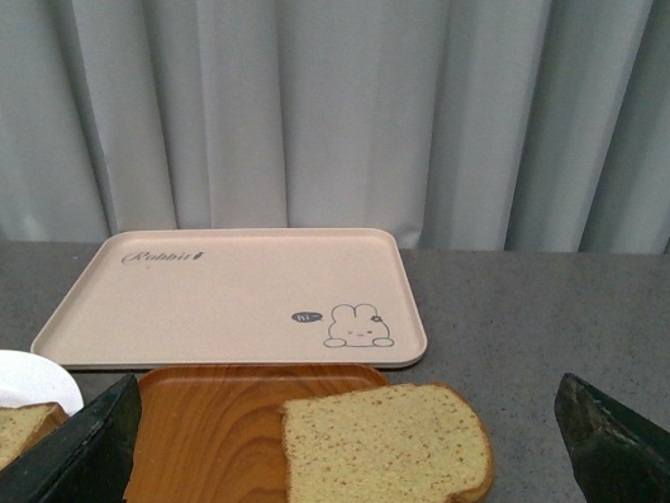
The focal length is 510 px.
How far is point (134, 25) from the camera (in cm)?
54.1
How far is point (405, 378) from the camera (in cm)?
45.6
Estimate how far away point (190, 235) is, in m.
0.671
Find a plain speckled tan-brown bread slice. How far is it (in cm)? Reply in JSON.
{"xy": [390, 458], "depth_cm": 34.5}
